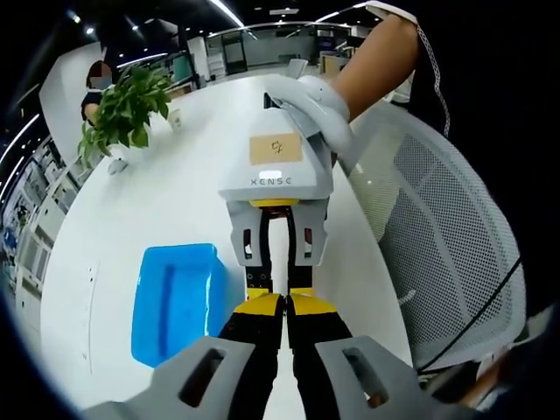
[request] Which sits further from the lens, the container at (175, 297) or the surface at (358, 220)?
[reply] the surface at (358, 220)
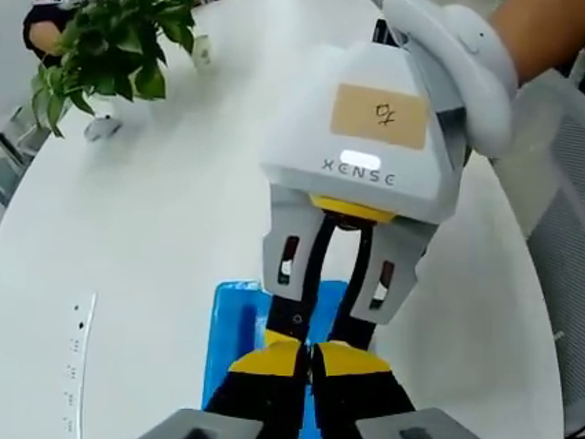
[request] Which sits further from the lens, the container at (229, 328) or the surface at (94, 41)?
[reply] the surface at (94, 41)
